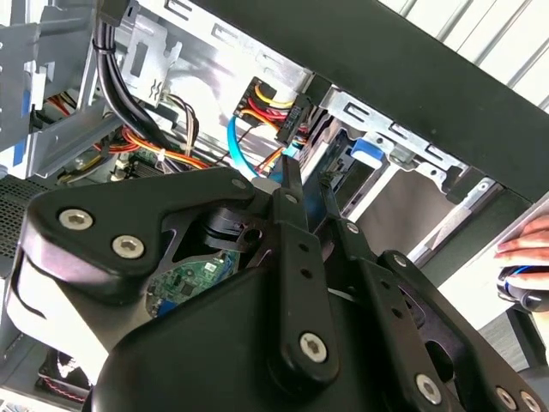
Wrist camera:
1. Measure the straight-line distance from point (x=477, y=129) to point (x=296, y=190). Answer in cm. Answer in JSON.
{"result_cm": 9.3}
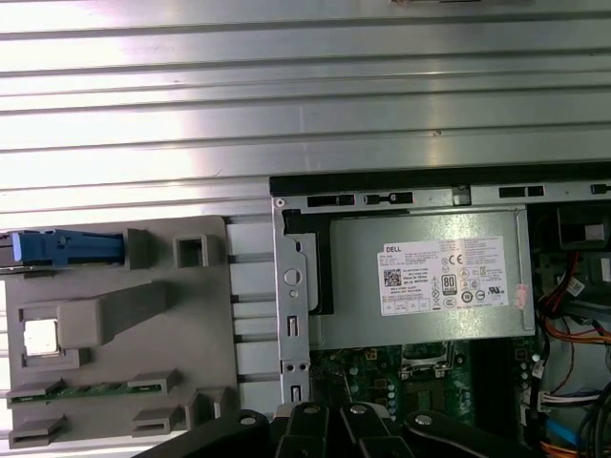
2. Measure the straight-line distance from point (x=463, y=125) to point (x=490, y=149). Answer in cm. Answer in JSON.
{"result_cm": 3.7}
